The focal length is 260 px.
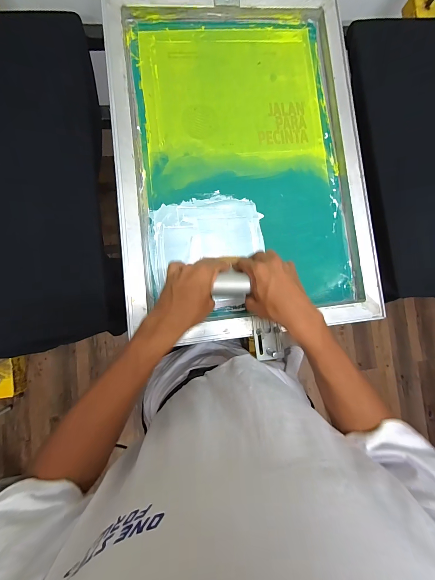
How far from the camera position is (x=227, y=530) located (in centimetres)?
18.4

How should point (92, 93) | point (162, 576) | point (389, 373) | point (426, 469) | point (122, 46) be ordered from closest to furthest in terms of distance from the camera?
point (162, 576)
point (426, 469)
point (122, 46)
point (92, 93)
point (389, 373)

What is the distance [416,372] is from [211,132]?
1648 mm

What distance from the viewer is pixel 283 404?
319 millimetres

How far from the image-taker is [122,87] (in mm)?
445

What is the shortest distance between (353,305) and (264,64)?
0.514m

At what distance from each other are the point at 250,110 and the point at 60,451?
2.011 feet

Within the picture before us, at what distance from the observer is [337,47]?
0.483 meters

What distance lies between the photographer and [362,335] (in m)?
1.411

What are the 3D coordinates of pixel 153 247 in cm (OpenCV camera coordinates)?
(-11.7, -8.3, 47.6)

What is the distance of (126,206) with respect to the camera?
44.6 centimetres

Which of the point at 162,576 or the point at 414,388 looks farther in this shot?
the point at 414,388

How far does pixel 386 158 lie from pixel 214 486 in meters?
0.898

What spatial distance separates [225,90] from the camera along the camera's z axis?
1.592ft

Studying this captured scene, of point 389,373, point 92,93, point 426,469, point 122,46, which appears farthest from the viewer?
point 389,373

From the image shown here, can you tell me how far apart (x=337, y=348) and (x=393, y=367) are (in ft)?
4.583

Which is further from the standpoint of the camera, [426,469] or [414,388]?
[414,388]

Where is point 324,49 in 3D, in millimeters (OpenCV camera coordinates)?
(225, -507, 500)

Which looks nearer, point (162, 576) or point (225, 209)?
point (162, 576)

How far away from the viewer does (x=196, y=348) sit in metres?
0.561

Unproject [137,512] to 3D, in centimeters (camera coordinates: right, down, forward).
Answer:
(-5.7, 15.6, 20.1)

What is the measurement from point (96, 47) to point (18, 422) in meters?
1.512

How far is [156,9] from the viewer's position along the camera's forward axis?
462 mm
